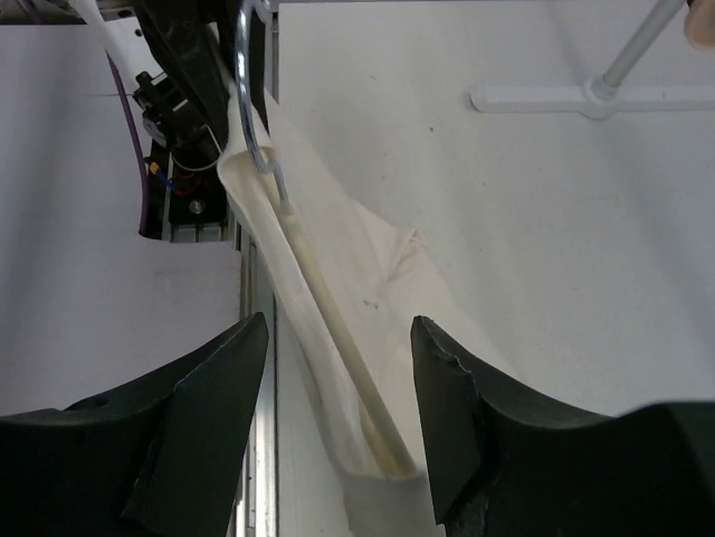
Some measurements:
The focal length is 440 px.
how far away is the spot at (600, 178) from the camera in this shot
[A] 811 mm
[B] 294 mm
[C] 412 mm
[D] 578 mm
D
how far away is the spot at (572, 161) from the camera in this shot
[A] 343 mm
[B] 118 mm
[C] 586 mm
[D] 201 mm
C
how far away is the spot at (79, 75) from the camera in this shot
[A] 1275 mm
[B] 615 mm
B
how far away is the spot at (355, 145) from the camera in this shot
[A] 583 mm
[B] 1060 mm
A
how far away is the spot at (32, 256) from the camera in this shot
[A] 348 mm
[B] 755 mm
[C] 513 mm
C
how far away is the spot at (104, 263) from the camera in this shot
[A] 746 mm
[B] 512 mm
B
